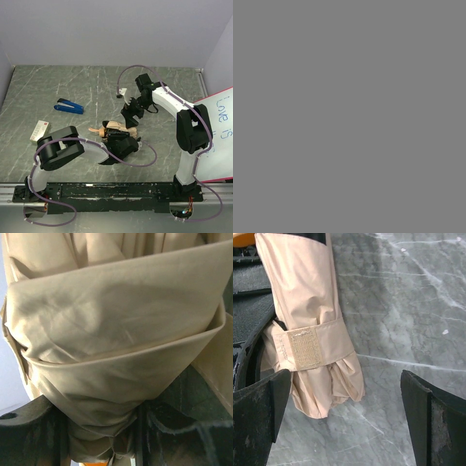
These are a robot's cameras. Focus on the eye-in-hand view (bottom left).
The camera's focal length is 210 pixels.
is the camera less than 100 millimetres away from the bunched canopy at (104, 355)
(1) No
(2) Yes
(2) Yes
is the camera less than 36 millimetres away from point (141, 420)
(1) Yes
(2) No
(2) No
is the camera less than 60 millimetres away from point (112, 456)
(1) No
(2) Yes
(1) No
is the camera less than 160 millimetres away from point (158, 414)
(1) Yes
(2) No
(1) Yes
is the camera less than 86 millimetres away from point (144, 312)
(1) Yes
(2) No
(1) Yes
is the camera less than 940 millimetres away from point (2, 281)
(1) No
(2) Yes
(2) Yes
